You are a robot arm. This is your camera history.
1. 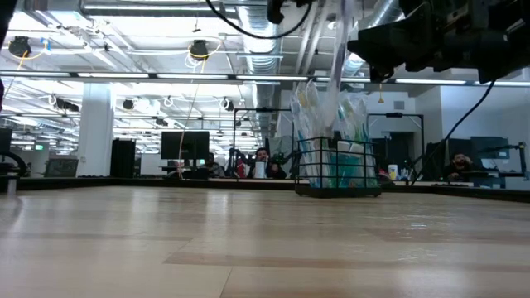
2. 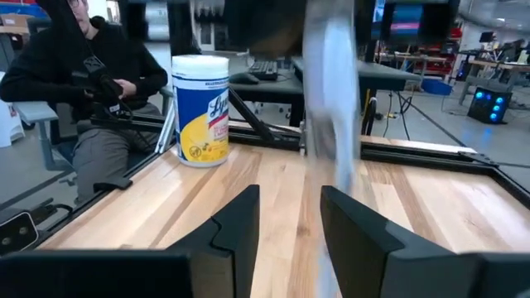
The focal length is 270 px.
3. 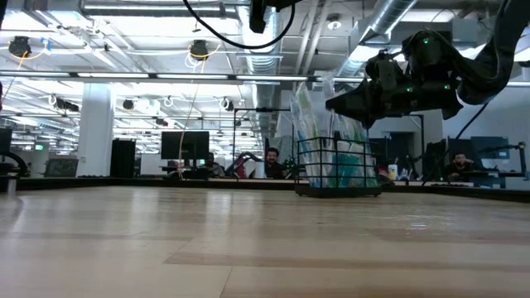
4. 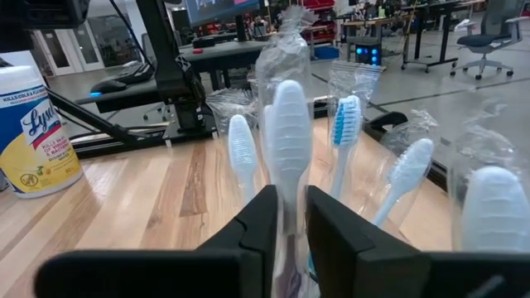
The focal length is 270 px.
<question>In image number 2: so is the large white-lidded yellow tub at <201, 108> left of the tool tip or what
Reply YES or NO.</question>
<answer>YES</answer>
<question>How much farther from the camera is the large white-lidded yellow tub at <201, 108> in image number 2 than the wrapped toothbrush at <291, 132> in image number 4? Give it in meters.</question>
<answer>0.403 meters</answer>
